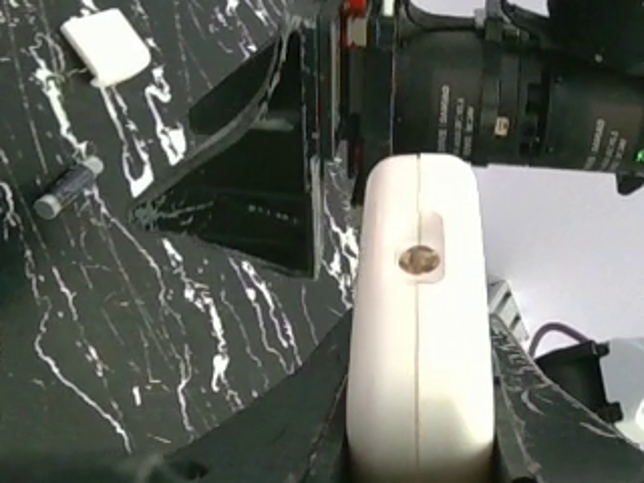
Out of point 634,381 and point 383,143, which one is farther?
point 634,381

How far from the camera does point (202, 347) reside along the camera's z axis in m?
0.422

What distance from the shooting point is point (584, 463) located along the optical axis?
0.075m

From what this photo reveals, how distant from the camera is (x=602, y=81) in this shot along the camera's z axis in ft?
0.916

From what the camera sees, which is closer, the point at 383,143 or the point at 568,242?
the point at 383,143

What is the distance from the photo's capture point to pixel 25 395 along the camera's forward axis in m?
0.326

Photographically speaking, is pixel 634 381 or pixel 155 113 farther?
pixel 634 381

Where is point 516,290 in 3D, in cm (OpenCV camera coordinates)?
(22.4, 5.7, 88.6)

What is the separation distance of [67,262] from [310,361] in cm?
27.4

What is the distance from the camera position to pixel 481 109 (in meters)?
0.286

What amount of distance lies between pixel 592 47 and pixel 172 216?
16.8 centimetres

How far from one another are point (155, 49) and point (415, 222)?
395 millimetres

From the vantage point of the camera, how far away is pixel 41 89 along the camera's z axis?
0.385m

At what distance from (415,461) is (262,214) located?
0.218 m

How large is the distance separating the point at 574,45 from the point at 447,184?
0.184 m

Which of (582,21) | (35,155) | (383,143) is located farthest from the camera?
(35,155)

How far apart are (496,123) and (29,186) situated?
0.206 meters

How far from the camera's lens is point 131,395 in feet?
1.221

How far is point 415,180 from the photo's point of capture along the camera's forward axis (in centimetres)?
11.2

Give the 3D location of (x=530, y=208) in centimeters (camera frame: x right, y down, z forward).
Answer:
(23.1, -3.7, 84.9)

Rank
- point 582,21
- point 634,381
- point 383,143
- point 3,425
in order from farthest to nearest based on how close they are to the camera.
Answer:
1. point 634,381
2. point 3,425
3. point 383,143
4. point 582,21

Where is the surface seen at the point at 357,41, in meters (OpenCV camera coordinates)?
(0.012, -0.068, 0.264)

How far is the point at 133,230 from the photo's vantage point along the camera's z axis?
1.338ft
